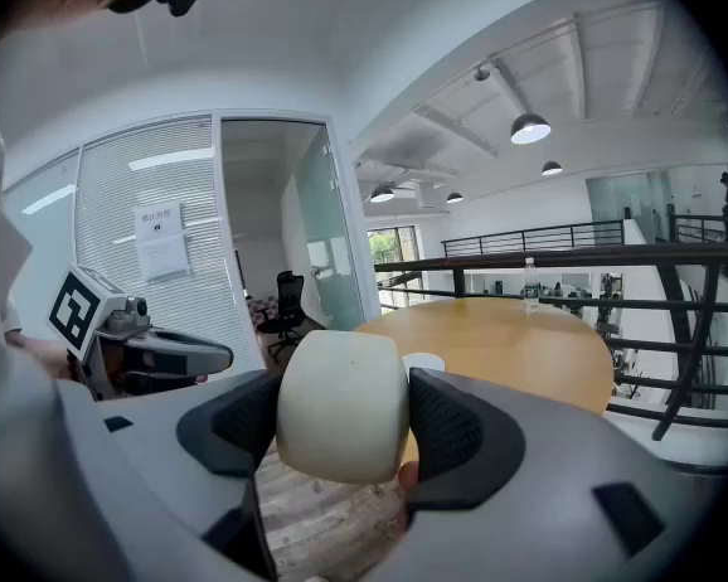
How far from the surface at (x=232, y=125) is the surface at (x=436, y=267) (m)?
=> approx. 1.929 m
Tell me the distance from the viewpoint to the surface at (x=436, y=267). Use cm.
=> approx. 127.8 cm
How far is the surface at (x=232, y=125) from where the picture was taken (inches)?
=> approx. 37.7 in
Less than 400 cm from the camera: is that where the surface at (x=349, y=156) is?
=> yep
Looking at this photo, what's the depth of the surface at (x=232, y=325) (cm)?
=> approx. 107.5 cm
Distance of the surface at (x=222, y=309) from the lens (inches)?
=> approx. 40.6 in
